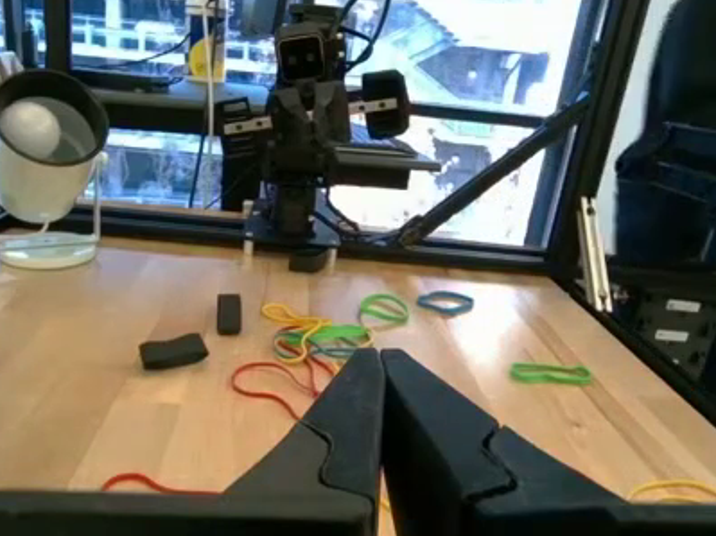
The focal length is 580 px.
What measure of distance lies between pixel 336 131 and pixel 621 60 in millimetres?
378

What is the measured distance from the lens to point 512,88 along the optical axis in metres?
3.478

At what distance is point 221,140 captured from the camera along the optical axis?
0.571 meters

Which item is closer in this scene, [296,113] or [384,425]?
[384,425]

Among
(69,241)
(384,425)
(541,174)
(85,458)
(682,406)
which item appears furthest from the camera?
(541,174)

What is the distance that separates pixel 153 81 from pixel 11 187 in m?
0.639

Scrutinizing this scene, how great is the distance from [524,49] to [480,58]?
10.54 inches

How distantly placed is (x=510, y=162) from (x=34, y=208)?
554mm

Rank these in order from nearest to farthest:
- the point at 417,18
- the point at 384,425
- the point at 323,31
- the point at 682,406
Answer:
the point at 384,425
the point at 682,406
the point at 323,31
the point at 417,18

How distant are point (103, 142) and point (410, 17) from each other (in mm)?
2999

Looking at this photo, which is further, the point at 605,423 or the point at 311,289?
the point at 311,289

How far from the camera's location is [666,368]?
571 millimetres

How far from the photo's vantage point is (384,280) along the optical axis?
706 millimetres

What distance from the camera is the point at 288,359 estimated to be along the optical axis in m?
0.490

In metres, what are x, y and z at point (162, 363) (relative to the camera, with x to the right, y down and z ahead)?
(-0.155, 0.075, 0.447)

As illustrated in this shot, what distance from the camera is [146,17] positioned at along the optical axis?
2812 mm

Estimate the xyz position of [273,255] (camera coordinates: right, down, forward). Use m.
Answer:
(-0.109, -0.016, 0.739)

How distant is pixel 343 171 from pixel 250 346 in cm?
70.3

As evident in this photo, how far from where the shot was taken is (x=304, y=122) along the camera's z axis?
53.4 cm

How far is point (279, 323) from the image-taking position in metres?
0.553

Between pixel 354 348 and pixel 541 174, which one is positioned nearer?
pixel 354 348

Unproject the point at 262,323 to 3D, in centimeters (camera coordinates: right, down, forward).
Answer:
(-9.1, 5.3, 54.8)

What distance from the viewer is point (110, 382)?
16.46 inches
